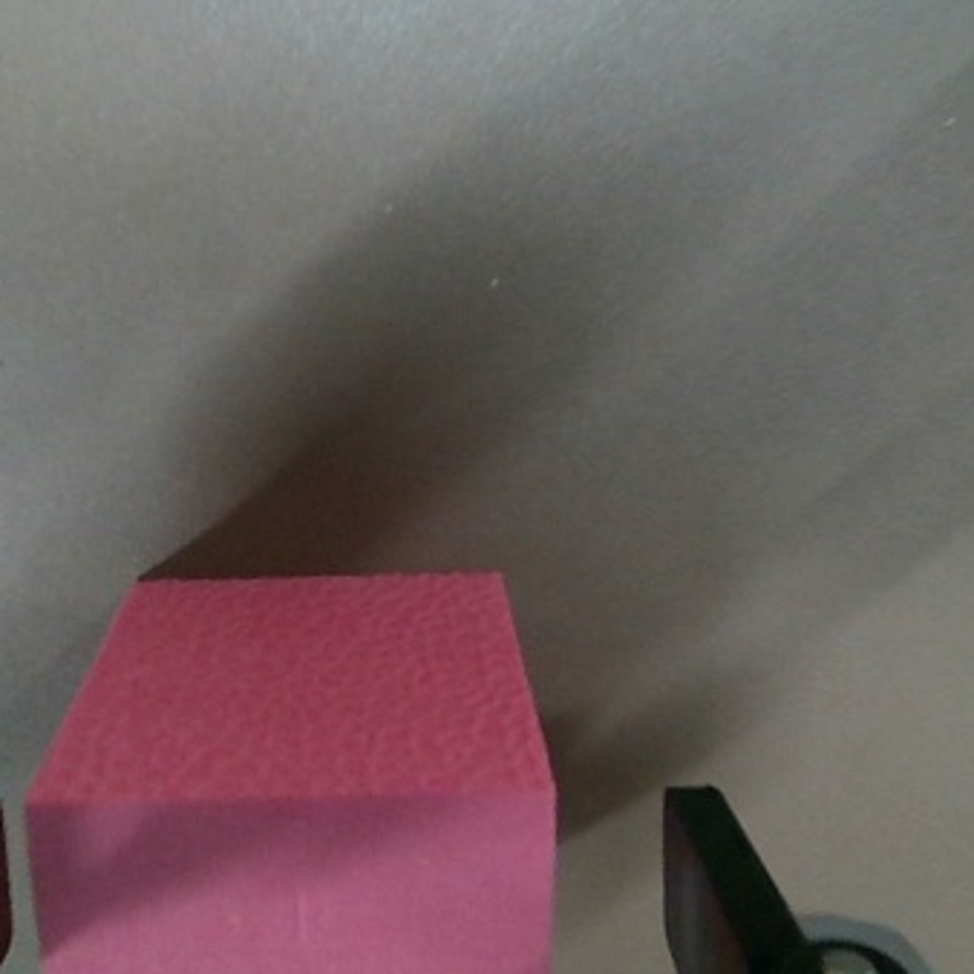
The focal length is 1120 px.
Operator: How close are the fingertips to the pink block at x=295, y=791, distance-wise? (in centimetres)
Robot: Around 4.9 centimetres to the pink block at x=295, y=791.
